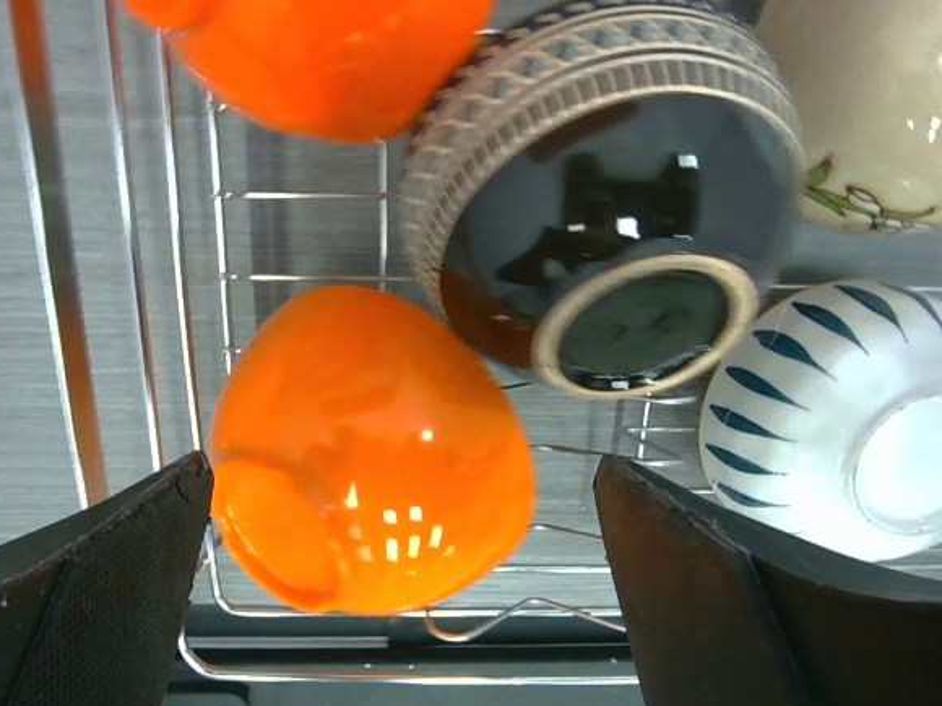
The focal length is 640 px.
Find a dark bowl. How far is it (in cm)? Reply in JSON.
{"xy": [601, 190], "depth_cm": 13.9}
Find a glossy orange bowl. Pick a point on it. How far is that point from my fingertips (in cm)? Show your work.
Where the fingertips would meet: at (409, 471), depth ≈ 14.9 cm
Glossy orange bowl: at (374, 490), depth ≈ 17.1 cm
Ahead = object depth - fingertip depth = 17.1 - 14.9 = 2.2 cm
Right of the fingertips ≈ -1.0 cm
Down from the fingertips ≈ 0.8 cm
Straight-line distance = sqrt(ahead^2 + right^2 + down^2) = sqrt(2.2^2 + (-1.0)^2 + 0.8^2) = 2.5 cm
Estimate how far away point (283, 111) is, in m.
0.17
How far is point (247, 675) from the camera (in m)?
0.32
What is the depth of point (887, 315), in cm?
21.8
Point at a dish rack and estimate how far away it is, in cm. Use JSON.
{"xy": [652, 430], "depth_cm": 29.5}
